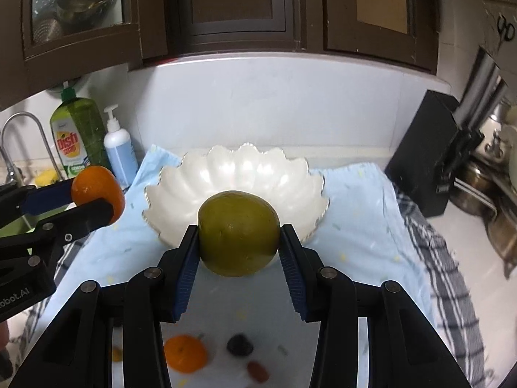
**Question:** If the orange fruit at (x=94, y=182) were mistakenly moved to exactly where the green fruit at (x=239, y=226) is, would it shift to the left or right?
**Answer:** right

**Question:** From the camera's view, to catch the green fruit at (x=239, y=226) before it topples sideways into the orange fruit at (x=94, y=182), put the support on its right or left side?
**Answer:** left

